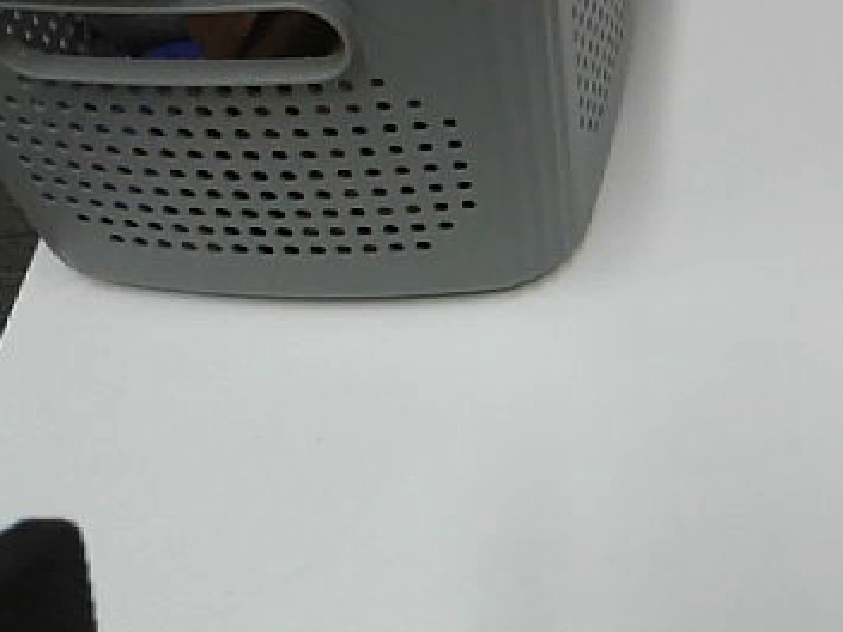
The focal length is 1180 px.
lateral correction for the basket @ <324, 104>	Left
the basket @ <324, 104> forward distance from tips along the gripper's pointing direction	295 mm
